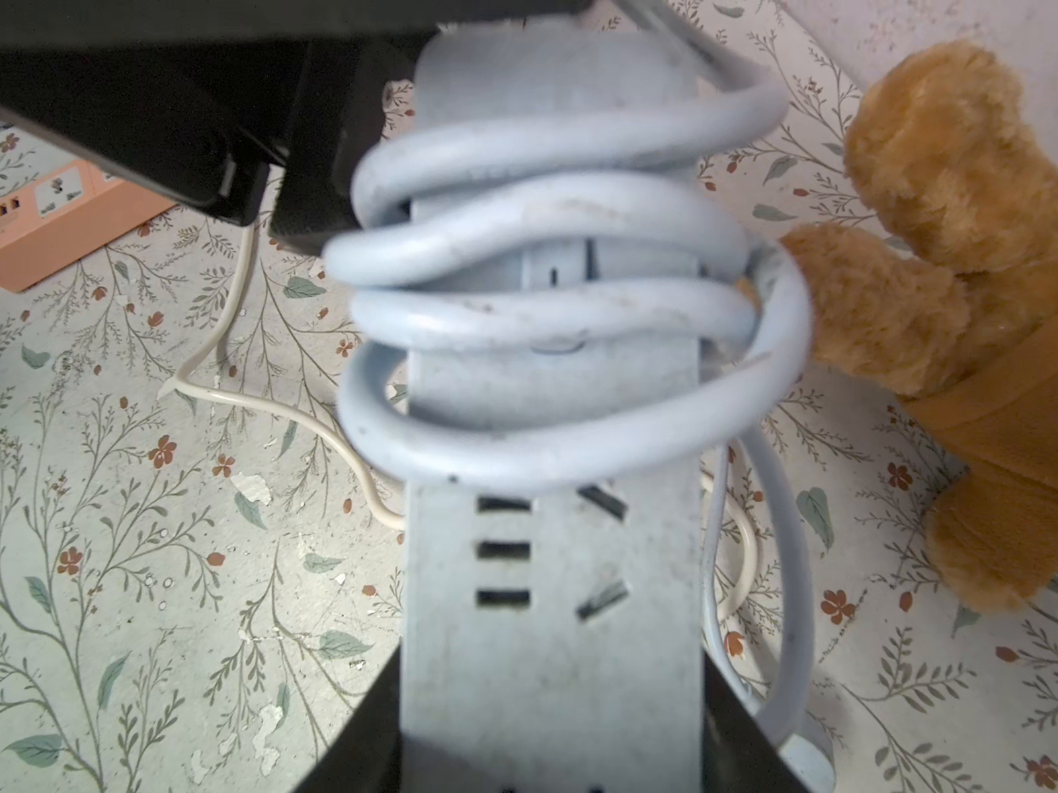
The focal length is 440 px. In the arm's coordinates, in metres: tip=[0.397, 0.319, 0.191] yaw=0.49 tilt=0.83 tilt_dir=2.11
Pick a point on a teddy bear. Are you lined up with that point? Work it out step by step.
Teddy bear: at (1025, 328)
Spot straight below the gripper: (553, 641)
Error right in the picture ≈ 0.216 m
Error up in the picture ≈ 0.115 m
Picture right, in the arm's axes = (cos(yaw), sin(yaw)) = (cos(0.49), sin(0.49)) = (0.882, 0.471)
Picture up, in the arm's axes = (-sin(yaw), cos(yaw)) = (-0.471, 0.882)
Move = error right * picture right + error up * picture up = 0.216 * (0.882, 0.471) + 0.115 * (-0.471, 0.882) = (0.136, 0.203) m
Target = tip + move = (0.397, 0.319) + (0.136, 0.203) = (0.533, 0.522) m
Distance to move = sqrt(0.136^2 + 0.203^2) = 0.244 m
Lined up (within 0.02 m)? 0.244 >= 0.02, so no
